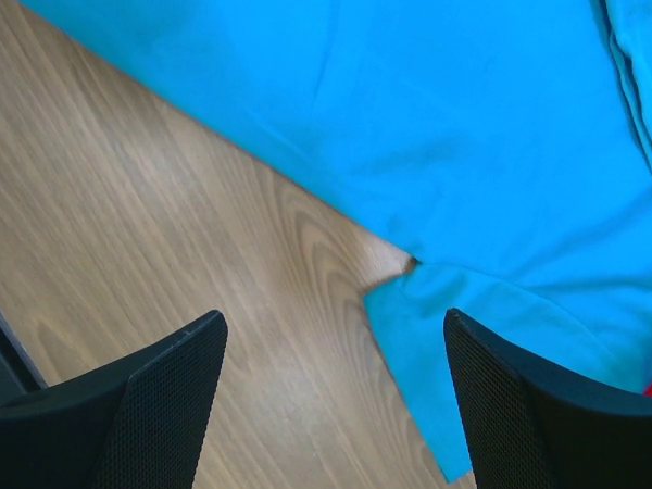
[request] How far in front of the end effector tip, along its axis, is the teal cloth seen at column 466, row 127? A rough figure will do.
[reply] Around 0.14 meters to go.
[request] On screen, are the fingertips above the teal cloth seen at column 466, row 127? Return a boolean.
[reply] False.
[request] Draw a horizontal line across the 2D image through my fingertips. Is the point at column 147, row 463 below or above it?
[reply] The point at column 147, row 463 appears below the fingertips in the 2D image.
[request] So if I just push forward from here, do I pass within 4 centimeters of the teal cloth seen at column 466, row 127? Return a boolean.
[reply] false
